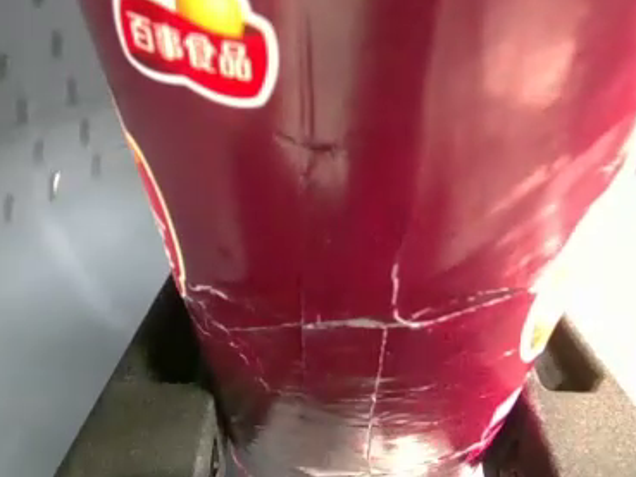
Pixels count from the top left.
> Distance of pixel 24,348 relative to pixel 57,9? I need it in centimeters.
My estimate is 14.2 cm.
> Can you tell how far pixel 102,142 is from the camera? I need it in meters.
Looks like 0.285 m.
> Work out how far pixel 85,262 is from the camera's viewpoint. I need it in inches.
Maybe 10.1 in.
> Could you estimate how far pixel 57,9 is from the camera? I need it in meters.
Pixel 57,9 sits about 0.227 m away.
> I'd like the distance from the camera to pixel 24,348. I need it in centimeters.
That's 23.4 cm.
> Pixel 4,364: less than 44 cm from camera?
yes
